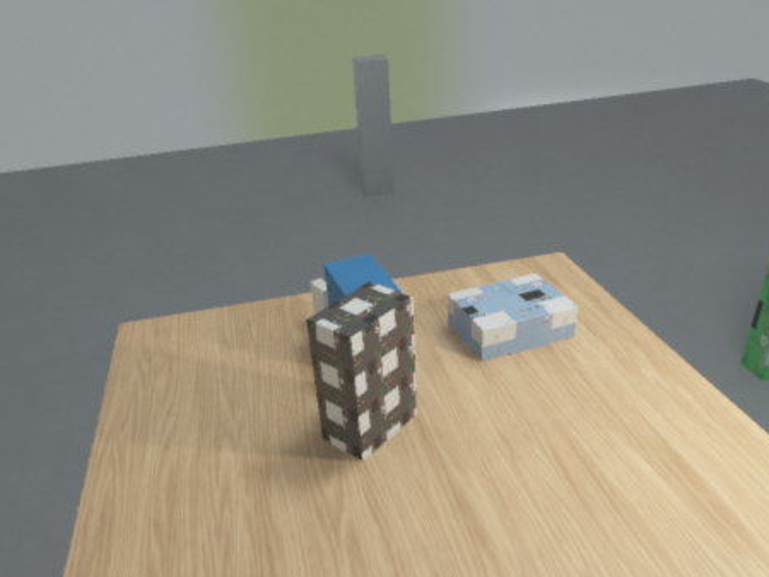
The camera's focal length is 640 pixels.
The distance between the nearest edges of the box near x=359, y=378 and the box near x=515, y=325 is 15 cm.
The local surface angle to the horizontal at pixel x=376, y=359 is 90 deg.
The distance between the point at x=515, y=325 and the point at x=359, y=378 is 30 cm.
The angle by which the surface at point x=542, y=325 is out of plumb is 1 deg.
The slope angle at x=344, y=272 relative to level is 1 deg.
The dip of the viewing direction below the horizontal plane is 29 deg.
